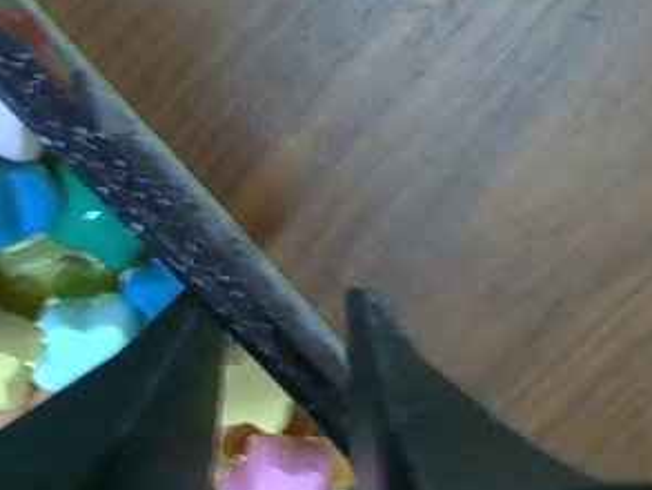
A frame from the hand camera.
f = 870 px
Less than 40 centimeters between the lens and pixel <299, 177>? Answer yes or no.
yes
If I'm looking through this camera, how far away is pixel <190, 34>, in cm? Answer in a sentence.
The estimated depth of pixel <190, 34> from the camera is 16.7 centimeters.
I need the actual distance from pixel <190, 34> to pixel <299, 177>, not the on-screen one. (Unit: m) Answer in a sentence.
The vector from pixel <190, 34> to pixel <299, 177> has a length of 0.037 meters.
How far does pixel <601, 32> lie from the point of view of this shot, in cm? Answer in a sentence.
Seen from the camera, pixel <601, 32> lies at a depth of 18.2 centimeters.
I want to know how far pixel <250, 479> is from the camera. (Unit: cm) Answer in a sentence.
From the viewpoint of this photo, pixel <250, 479> is 18.7 centimeters away.
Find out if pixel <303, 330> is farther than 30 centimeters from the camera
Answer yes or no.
no
